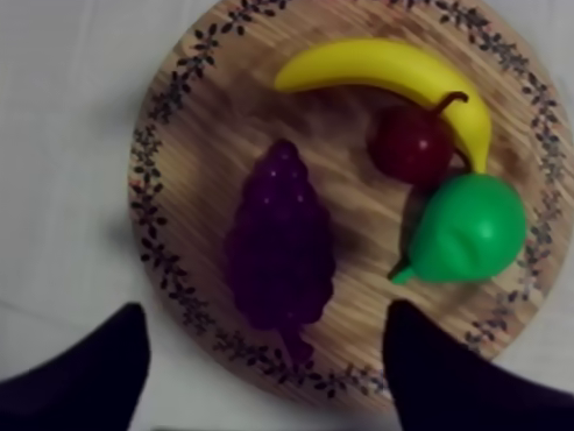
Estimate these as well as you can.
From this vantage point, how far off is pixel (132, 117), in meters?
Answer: 0.295
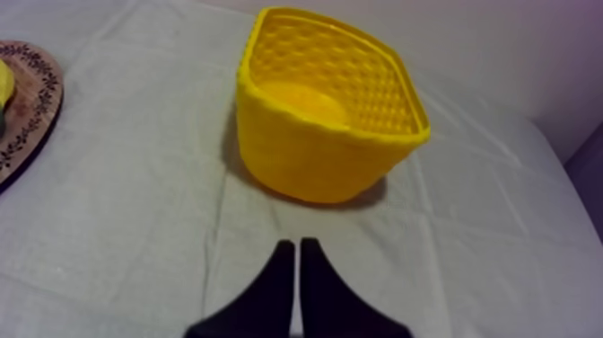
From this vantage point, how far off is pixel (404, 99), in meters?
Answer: 0.352
